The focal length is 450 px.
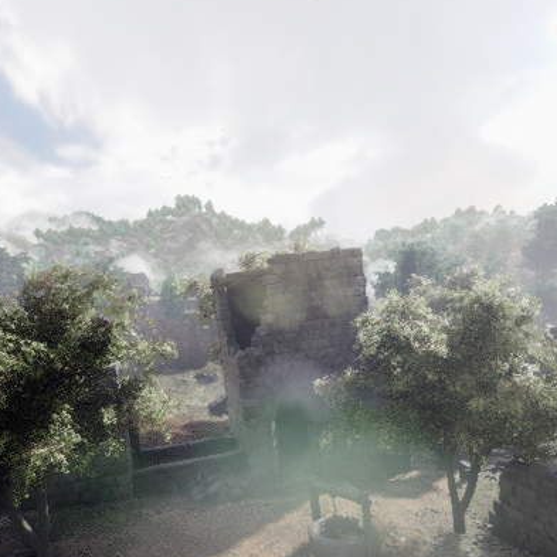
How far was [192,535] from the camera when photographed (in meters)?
13.3

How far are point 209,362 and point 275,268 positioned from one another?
33.8m

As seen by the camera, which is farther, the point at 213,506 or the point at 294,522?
the point at 213,506

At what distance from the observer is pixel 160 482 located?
18.0m

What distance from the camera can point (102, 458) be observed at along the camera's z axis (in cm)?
1659

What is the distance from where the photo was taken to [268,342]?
61.4 ft

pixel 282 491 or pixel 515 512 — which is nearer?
pixel 515 512

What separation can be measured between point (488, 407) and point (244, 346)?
14.8 metres

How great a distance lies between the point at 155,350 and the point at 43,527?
5616mm

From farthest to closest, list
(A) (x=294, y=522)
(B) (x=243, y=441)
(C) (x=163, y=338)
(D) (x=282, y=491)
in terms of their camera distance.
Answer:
1. (C) (x=163, y=338)
2. (B) (x=243, y=441)
3. (D) (x=282, y=491)
4. (A) (x=294, y=522)

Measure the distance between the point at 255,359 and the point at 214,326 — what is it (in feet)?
148

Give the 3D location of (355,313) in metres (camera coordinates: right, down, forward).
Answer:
(3.34, 1.70, 19.73)

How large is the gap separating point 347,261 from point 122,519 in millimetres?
13252

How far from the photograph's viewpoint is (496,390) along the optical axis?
10.6 metres

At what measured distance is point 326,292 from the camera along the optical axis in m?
19.6

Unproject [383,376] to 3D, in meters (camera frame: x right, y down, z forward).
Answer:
(3.08, 2.95, 12.98)

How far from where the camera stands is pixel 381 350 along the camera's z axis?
1492 cm

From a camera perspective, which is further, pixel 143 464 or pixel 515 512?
pixel 143 464

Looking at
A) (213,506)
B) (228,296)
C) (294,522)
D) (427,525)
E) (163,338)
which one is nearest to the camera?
(427,525)

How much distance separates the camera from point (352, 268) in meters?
20.0

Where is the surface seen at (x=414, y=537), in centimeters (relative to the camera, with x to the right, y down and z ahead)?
(407, 781, 1254)

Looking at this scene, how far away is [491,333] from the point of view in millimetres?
12555

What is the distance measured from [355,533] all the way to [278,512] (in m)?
3.02
